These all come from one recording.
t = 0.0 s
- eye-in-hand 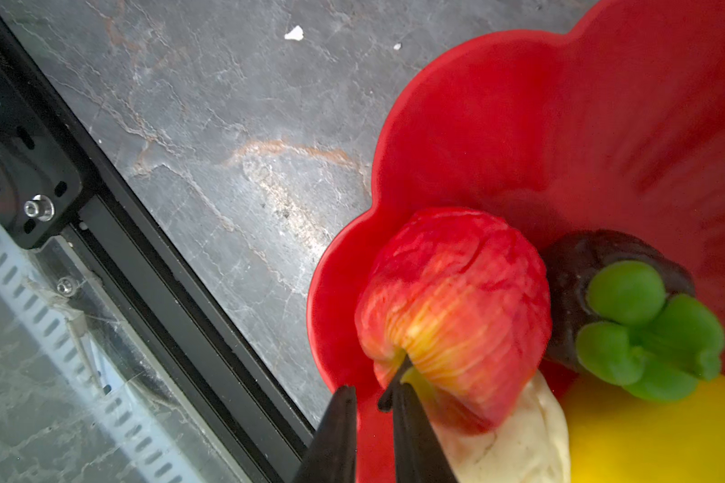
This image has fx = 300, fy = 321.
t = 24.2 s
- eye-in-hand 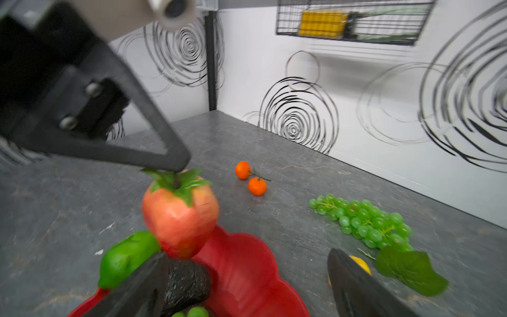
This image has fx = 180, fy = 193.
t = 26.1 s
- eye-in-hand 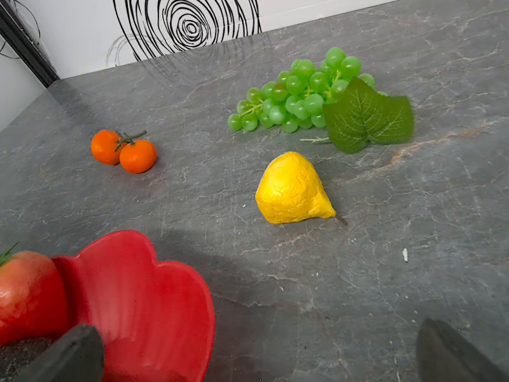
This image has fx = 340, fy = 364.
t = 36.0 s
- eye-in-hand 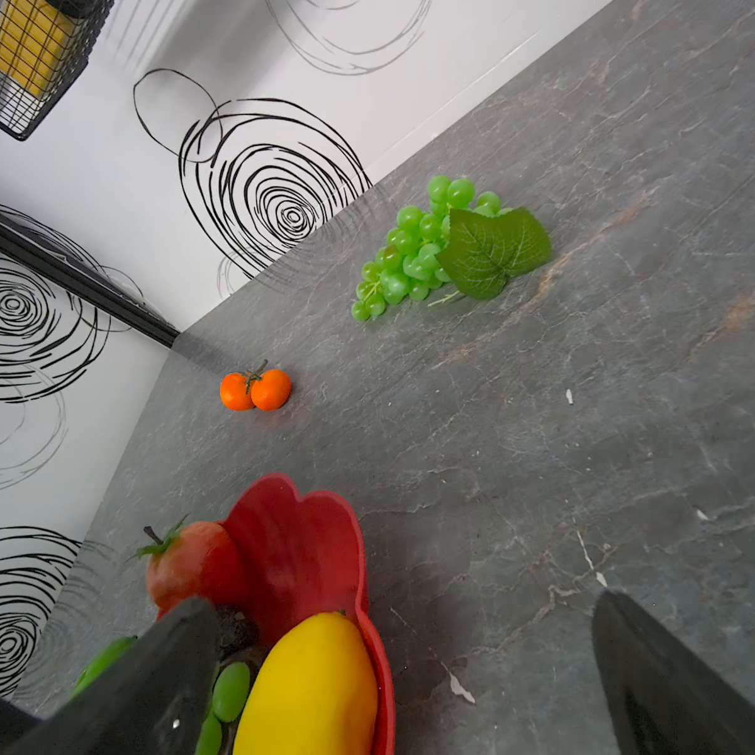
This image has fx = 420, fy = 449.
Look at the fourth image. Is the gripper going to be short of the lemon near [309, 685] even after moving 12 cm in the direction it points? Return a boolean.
false
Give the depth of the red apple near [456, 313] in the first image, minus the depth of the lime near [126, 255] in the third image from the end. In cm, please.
-11.1 cm
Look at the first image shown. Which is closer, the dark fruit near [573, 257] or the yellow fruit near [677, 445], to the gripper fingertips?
the dark fruit
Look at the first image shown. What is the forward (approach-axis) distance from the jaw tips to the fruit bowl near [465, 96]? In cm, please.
6.6 cm
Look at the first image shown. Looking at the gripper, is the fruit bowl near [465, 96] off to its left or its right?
right
